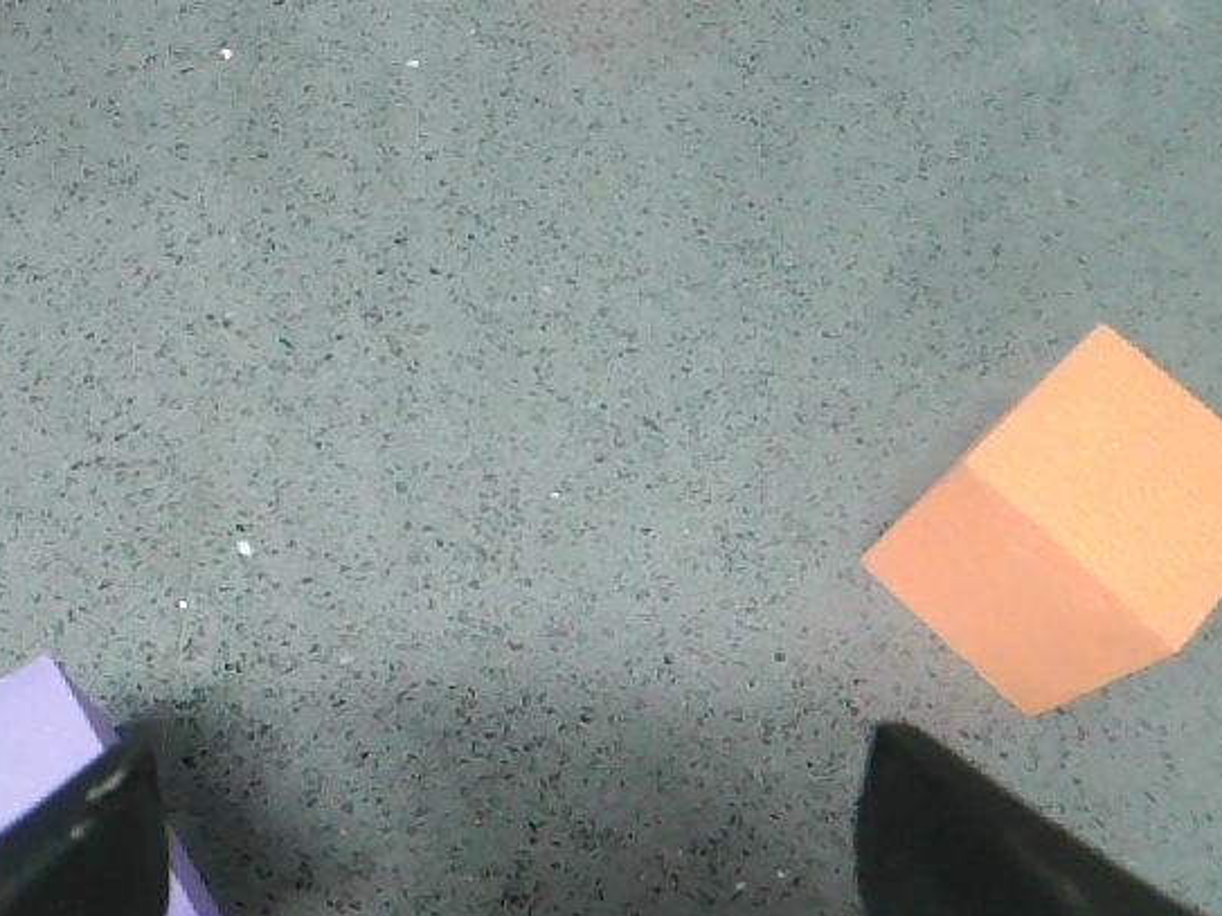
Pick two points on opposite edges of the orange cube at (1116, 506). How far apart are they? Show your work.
Actual size ≈ 8.2 cm
Endpoints: (966, 657), (1211, 412)
Apparent size = √((1211 - 966)² + (657 - 412)²) = 346 px
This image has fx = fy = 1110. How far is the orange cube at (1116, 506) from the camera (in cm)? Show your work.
Distance from the camera = focal length × actual size / apparent size = 1110 × 8.2 / 346 = 26.3 cm
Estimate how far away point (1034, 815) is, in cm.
9.3
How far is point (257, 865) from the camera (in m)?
0.255
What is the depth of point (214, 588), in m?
0.281
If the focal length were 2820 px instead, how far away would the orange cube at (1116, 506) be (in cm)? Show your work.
Distance from the camera = focal length × actual size / apparent size = 2820 × 8.2 / 346 = 66.8 cm
